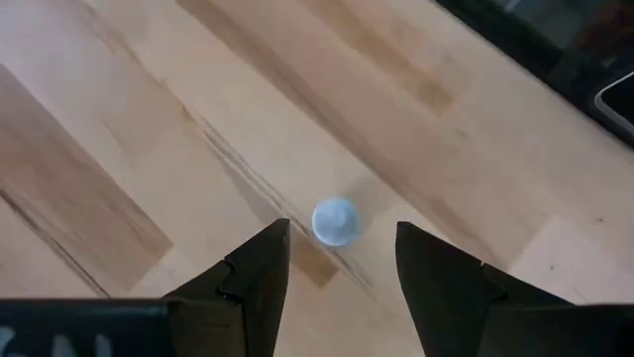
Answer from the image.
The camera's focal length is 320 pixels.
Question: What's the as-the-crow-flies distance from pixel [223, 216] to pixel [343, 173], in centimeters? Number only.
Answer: 6.0

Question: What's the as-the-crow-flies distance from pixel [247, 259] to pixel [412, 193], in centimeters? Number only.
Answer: 9.8

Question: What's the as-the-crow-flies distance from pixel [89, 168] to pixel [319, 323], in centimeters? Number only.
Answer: 13.4

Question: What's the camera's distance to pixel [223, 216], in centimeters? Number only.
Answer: 15.1

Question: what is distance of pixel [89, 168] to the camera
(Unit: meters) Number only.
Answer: 0.157

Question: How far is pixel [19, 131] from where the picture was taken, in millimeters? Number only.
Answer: 162

